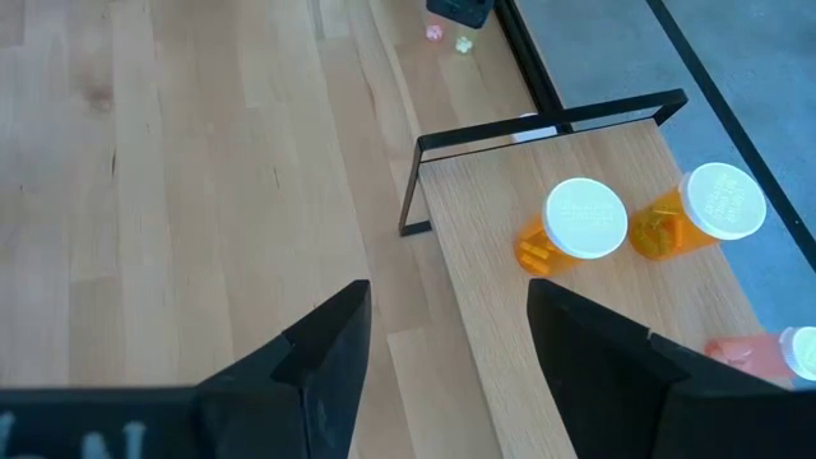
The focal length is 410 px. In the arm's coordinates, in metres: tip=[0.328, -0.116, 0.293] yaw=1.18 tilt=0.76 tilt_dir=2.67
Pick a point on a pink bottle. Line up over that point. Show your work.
Pink bottle: at (772, 356)
Spot straight below the gripper: (395, 368)
Gap right in the picture ≈ 0.204 m
Gap up in the picture ≈ -0.005 m, ignoring height (the point only appears above the landing spot because of the viewpoint)
Picture right, in the arm's axes = (cos(yaw), sin(yaw)) = (cos(1.18), sin(1.18)) = (0.381, 0.925)
Picture up, in the arm's axes = (-sin(yaw), cos(yaw)) = (-0.925, 0.381)
Move = gap right × picture right + gap up × picture up = 0.204 × (0.381, 0.925) + (-0.005) × (-0.925, 0.381) = (0.082, 0.187) m
Target = tip + move = (0.328, -0.116) + (0.082, 0.187) = (0.410, 0.071) m
Length of the move = √(0.082² + 0.187²) = 0.204 m
Already lined up (within 0.02 m)? 0.204 ≥ 0.02, so no
